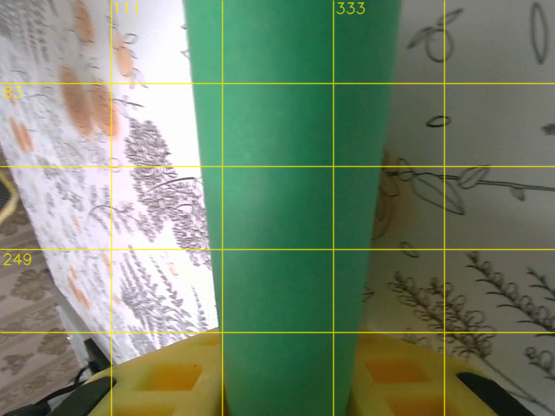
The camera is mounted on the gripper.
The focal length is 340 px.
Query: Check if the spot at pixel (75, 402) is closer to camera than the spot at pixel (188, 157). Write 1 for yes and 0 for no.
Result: 1
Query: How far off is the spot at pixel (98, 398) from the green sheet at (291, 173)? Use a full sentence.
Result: Measured in 3D, the distance from the green sheet at (291, 173) to the spot at pixel (98, 398) is 5.1 centimeters.
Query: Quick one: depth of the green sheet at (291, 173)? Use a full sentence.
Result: The green sheet at (291, 173) lies at roughly 4.1 centimeters from the camera.
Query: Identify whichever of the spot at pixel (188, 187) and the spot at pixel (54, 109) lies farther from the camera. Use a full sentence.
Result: Between the spot at pixel (54, 109) and the spot at pixel (188, 187), the one that lies farther from the camera is the spot at pixel (54, 109).
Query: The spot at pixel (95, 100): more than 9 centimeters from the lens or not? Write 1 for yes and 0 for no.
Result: 1
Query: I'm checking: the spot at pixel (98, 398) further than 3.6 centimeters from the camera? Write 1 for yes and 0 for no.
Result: 1
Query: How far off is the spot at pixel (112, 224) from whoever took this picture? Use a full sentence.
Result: The depth of the spot at pixel (112, 224) is 22.9 centimeters.
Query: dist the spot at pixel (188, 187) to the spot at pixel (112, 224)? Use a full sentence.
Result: The spot at pixel (188, 187) and the spot at pixel (112, 224) sit about 11.8 centimeters from each other.
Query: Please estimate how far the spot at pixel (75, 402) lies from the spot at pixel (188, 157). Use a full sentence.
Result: Going straight from the spot at pixel (75, 402) to the spot at pixel (188, 157) covers 9.3 centimeters.
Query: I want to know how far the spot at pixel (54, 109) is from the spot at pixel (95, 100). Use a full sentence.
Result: A straight line from the spot at pixel (54, 109) to the spot at pixel (95, 100) would be 8.2 centimeters long.
